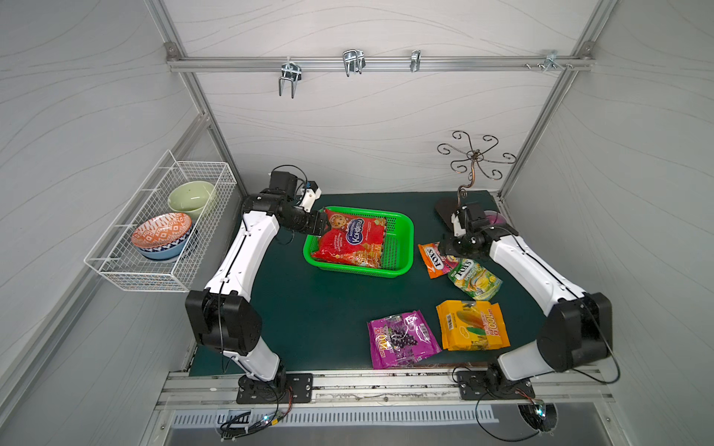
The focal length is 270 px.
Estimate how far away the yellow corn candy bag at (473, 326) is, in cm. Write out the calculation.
Physical size ≈ 14.3 cm
Opposite edges: (469, 301), (477, 350)
Apparent size = √((477 − 469)² + (350 − 301)²) = 50 px
Distance from the camera = focal length × physical size ÷ apparent size = 270 × 14.3 ÷ 50 = 77.2 cm
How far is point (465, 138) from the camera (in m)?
0.963
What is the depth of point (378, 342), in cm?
78.1
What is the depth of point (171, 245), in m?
0.583
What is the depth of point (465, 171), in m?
0.851
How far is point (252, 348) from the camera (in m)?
0.487
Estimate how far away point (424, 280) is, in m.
0.974
